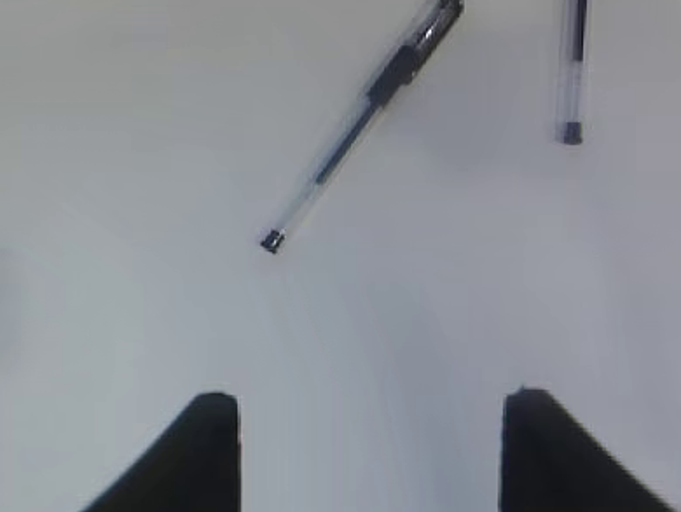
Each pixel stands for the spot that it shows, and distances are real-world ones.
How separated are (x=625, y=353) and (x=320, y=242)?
143 mm

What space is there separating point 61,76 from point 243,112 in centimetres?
8.1

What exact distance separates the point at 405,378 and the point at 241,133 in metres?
0.130

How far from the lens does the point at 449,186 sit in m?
0.386

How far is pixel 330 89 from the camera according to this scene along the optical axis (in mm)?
388

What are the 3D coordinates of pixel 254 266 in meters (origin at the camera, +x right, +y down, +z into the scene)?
(-0.038, 0.005, 0.375)

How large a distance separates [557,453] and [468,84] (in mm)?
315

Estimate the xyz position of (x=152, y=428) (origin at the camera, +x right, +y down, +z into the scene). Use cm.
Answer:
(-7.8, 7.2, 36.2)

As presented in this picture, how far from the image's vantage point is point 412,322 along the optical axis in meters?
0.376

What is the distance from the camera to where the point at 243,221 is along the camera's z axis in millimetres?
377

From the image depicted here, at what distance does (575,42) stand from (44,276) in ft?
0.858

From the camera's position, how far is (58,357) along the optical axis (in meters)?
0.364

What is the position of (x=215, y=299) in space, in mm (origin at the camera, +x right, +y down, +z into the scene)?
(-54, 19, 372)

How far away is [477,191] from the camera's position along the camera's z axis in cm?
38.6

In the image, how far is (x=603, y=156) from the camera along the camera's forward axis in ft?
1.287

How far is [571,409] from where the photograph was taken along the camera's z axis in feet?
1.228

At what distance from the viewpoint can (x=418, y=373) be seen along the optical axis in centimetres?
37.2

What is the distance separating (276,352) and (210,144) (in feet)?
0.317
